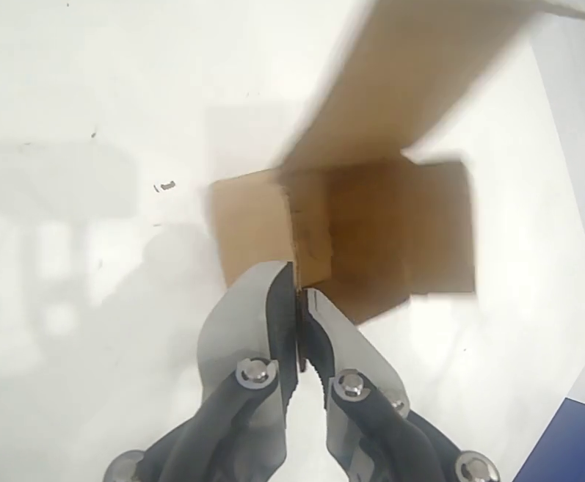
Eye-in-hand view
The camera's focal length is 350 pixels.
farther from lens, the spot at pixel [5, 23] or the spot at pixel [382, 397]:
the spot at pixel [5, 23]
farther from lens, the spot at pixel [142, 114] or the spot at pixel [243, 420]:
the spot at pixel [142, 114]
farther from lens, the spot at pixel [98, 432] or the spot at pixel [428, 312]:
the spot at pixel [428, 312]
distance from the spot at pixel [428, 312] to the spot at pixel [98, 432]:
274 millimeters
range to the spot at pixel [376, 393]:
82 millimeters
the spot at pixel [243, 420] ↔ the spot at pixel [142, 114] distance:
188 millimeters
